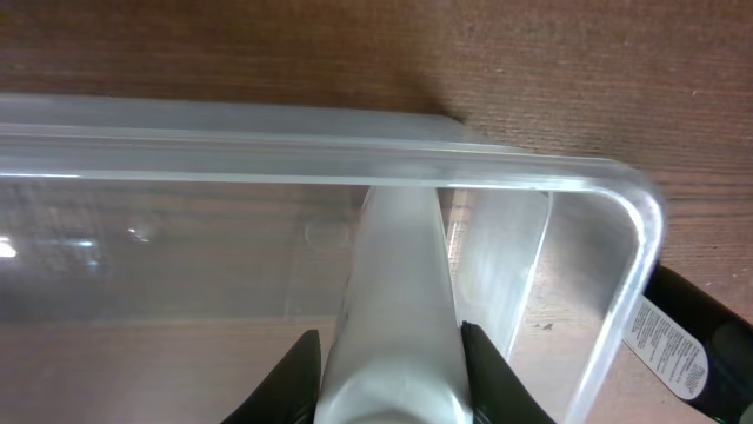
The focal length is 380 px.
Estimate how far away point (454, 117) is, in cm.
17.1
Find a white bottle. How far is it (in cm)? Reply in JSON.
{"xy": [395, 377], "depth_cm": 7.0}
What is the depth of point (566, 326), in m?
0.237
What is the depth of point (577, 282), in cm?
22.2
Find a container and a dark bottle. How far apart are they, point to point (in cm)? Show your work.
Container: pixel (181, 204), depth ~ 17.3 cm
Dark bottle: pixel (688, 337), depth ~ 18.1 cm
Difference in the image plane ~ 24.6 cm
Depth difference = 18.1 - 17.3 = 0.8 cm
Total distance = sqrt(difference in the image plane**2 + depth difference**2) = sqrt(24.6**2 + 0.8**2) = 24.6 cm
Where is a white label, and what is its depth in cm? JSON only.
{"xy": [665, 346], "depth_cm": 19.2}
